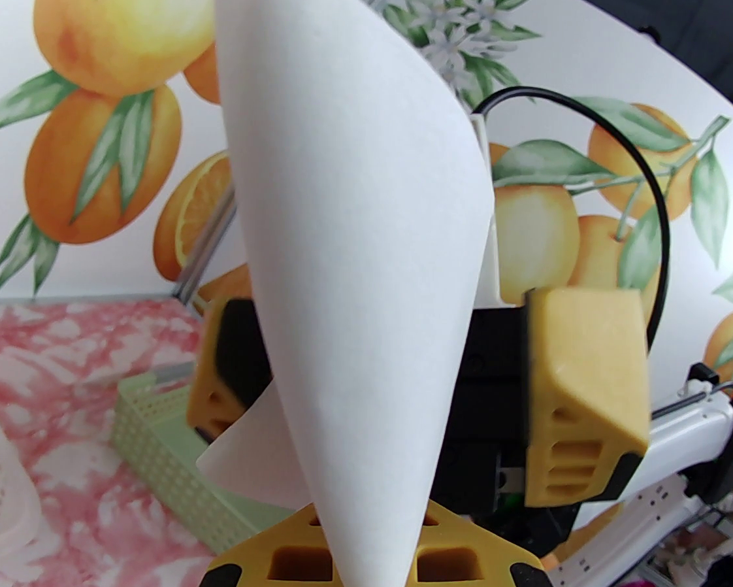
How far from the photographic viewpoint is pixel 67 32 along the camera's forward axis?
0.33m

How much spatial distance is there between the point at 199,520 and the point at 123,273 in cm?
48.6

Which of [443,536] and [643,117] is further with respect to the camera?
[643,117]

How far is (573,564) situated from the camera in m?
0.34

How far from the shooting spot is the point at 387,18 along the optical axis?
2.362ft

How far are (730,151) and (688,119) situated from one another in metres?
0.10

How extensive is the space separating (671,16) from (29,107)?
3677 mm

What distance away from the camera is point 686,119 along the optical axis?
0.55m

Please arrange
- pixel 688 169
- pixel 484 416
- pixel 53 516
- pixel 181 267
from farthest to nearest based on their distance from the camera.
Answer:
pixel 181 267 > pixel 688 169 > pixel 53 516 > pixel 484 416

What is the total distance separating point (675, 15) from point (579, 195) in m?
3.06

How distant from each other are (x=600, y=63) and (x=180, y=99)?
27.19 inches

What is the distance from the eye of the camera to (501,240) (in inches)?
26.37

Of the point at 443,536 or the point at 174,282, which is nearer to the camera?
the point at 443,536

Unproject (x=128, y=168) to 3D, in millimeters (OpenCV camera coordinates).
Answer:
(-353, -185, 561)

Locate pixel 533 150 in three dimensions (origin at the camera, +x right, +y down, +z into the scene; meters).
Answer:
(0.269, -0.231, 0.648)

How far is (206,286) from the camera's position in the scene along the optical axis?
0.85 m

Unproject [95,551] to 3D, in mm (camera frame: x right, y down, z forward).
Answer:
(-244, 229, 278)

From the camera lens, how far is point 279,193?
4.8 cm

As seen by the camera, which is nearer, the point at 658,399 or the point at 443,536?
the point at 443,536

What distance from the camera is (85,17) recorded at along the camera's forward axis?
1.115ft

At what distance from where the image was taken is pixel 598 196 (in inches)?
24.27

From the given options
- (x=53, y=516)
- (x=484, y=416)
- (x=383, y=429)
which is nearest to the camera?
(x=383, y=429)

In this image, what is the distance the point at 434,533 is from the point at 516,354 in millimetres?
77
